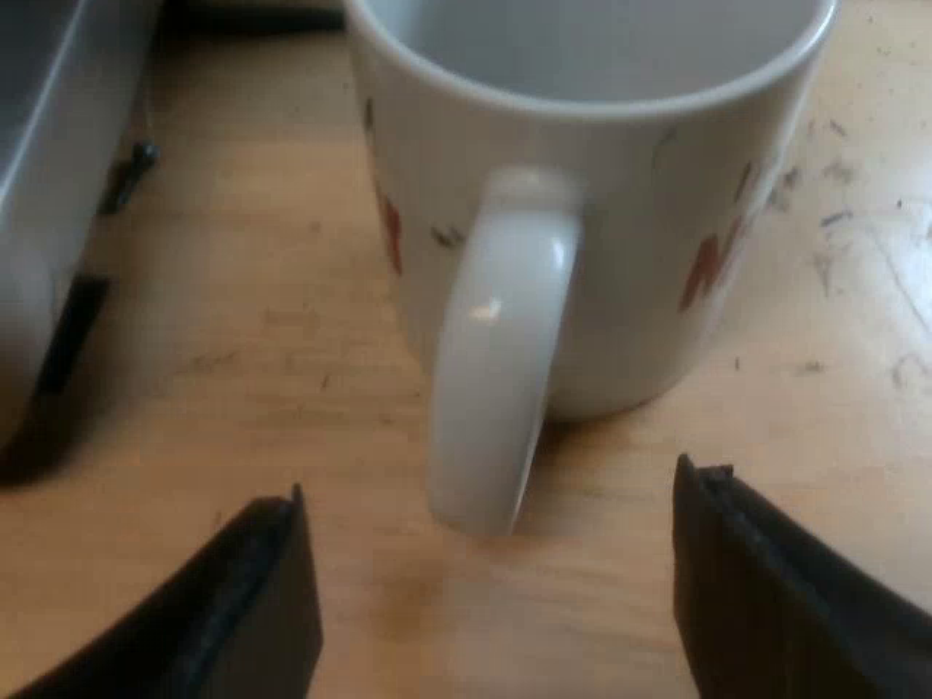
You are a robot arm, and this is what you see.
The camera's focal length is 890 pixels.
How far should the jaws open to grab the loop handle at 495,364 in millimeters? A rough figure will do.
~17 mm
Depth of the espresso machine at 44,219 from the viewer in millimeters? A rough figure will do.
~191 mm
What's the overall length of the loop handle at 495,364 in millimeters? A rough figure will do.
~60 mm
